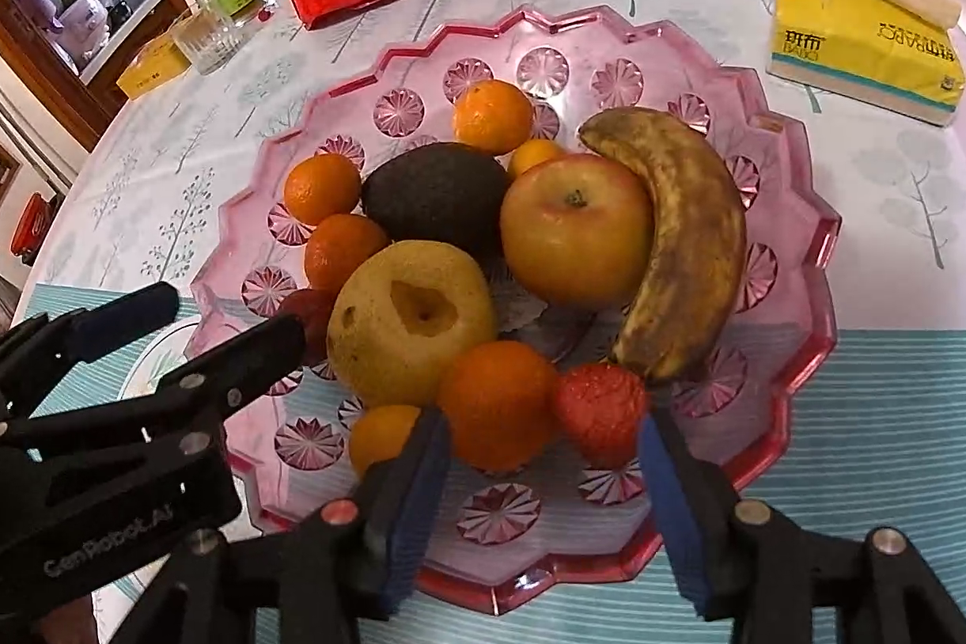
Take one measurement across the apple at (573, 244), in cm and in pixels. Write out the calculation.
Physical size ≈ 6.3 cm
Opposite edges: (563, 307), (588, 152)
Size in pixels = √((588 − 563)² + (307 − 152)²) = 157 px
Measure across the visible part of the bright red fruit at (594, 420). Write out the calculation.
Physical size ≈ 3.0 cm
Opposite edges: (585, 458), (610, 364)
Size in pixels = √((610 − 585)² + (458 − 364)²) = 97 px
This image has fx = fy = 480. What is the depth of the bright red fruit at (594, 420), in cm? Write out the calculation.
Distance from the camera = focal length × physical size / size in pixels = 480 × 3.0 / 97 = 14.8 cm
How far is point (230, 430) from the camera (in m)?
0.15
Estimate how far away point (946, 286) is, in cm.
18.9
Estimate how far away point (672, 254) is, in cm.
16.0
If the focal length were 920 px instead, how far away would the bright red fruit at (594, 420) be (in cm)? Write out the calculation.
Distance from the camera = focal length × physical size / size in pixels = 920 × 3.0 / 97 = 28.5 cm
